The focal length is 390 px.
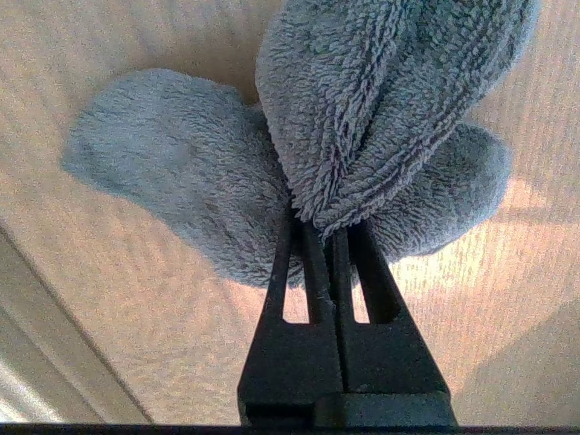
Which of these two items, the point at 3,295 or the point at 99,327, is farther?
the point at 99,327

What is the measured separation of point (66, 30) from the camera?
0.176 metres

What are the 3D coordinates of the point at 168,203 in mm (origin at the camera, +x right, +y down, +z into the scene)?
(-56, -6, 181)

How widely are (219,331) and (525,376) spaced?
273 millimetres

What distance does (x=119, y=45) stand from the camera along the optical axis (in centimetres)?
18.0

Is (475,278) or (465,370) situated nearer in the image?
(475,278)

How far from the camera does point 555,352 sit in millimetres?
324

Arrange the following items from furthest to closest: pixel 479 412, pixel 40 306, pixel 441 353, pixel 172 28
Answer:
1. pixel 479 412
2. pixel 441 353
3. pixel 40 306
4. pixel 172 28

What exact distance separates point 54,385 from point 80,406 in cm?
3.6

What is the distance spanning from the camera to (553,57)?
0.186 meters

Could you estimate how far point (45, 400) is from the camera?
26.1 centimetres

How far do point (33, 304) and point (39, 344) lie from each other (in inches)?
1.09

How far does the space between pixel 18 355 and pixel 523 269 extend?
336 mm

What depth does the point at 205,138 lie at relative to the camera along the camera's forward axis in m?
0.166

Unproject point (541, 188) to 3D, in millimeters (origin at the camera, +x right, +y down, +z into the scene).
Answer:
(147, -17, 230)

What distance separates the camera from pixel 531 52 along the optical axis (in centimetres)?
18.4

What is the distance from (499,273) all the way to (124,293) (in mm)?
262

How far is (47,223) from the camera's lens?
238 mm

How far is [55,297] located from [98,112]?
0.163 meters

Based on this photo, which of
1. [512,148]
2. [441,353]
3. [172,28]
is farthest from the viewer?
[441,353]

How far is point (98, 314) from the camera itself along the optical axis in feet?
0.951

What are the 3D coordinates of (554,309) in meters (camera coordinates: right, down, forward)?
(0.198, 0.069, 0.293)

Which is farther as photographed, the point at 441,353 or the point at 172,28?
the point at 441,353
